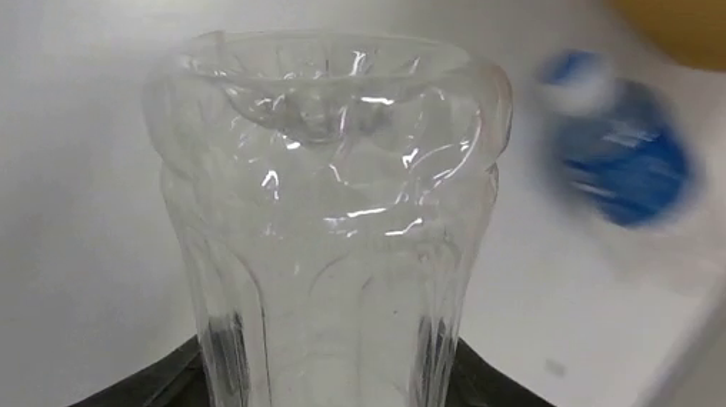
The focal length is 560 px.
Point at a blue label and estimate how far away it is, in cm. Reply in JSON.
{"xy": [636, 180], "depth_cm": 31.2}
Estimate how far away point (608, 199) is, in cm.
33.7
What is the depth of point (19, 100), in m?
0.212
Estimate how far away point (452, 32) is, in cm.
28.2
